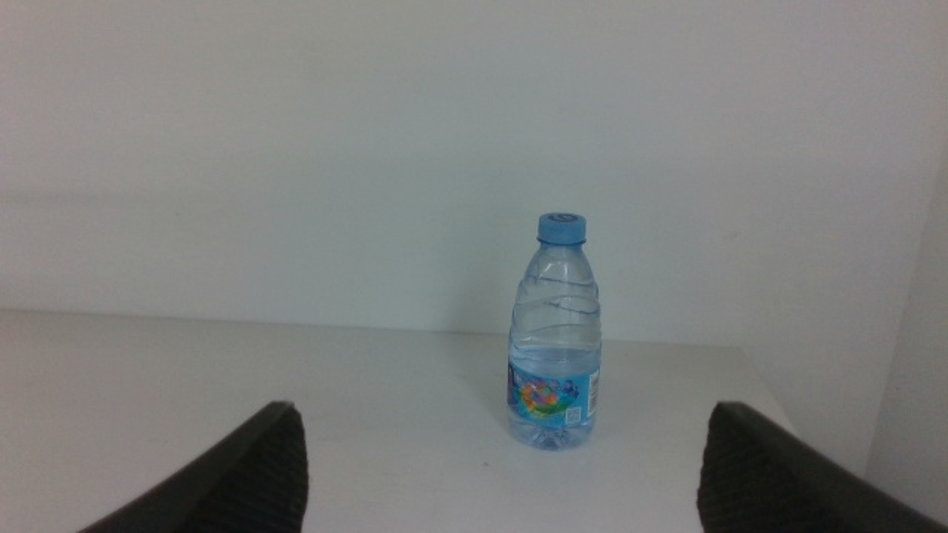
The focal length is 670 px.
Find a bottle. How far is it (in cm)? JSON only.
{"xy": [554, 342], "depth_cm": 45.8}
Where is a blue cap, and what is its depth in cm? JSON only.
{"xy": [560, 224], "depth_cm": 43.9}
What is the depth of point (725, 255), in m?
0.631
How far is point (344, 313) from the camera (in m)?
0.687
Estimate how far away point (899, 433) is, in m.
0.639
